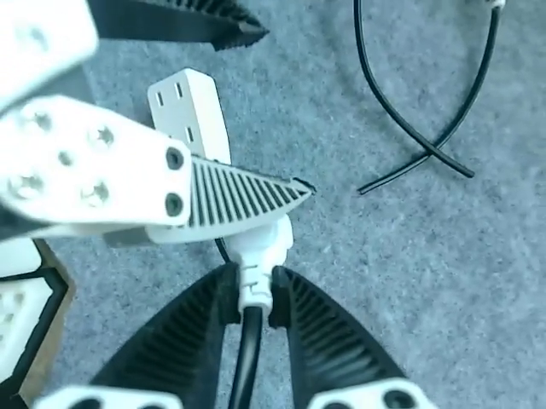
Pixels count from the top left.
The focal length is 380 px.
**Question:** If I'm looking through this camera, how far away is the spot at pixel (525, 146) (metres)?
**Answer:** 0.213

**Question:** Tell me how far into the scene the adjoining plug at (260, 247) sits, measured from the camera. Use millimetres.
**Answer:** 125

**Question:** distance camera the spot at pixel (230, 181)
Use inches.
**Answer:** 4.4

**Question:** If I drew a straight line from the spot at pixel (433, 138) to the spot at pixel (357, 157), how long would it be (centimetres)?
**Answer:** 4.3

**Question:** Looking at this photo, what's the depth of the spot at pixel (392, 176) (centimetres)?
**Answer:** 20.5

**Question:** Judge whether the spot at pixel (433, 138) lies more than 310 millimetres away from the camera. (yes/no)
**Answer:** No.

